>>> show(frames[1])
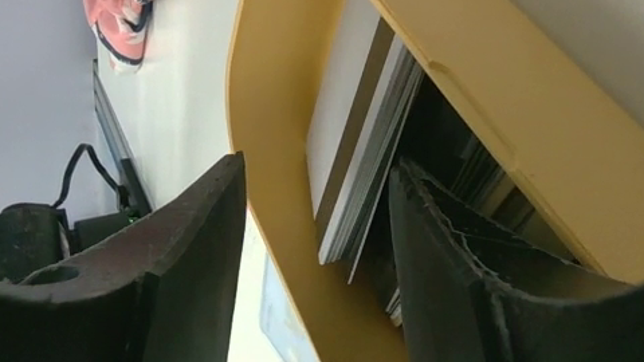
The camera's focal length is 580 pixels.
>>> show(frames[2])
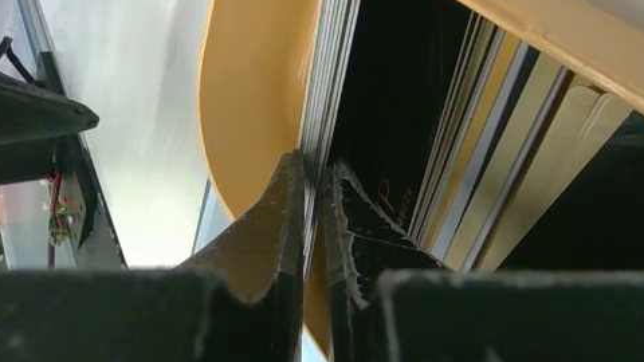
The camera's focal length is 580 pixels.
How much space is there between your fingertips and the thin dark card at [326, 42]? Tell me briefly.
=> About 36 mm straight-line.
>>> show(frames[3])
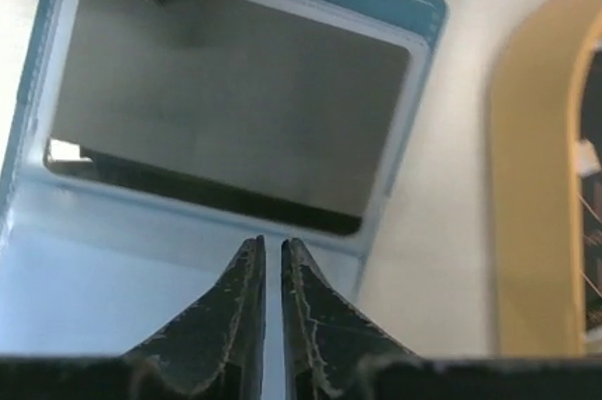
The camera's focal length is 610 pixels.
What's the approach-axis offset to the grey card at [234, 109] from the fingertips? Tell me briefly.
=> Approximately 34 mm.
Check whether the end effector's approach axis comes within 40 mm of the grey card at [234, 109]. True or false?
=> True
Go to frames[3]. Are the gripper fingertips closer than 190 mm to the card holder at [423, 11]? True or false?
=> True
